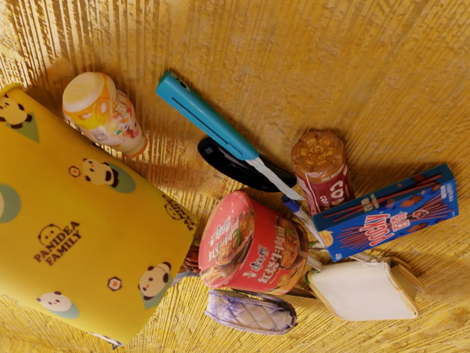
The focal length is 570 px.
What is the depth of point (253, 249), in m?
0.741
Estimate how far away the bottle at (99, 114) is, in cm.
63.0
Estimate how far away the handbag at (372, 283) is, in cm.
90.5
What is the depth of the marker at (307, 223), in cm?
80.7
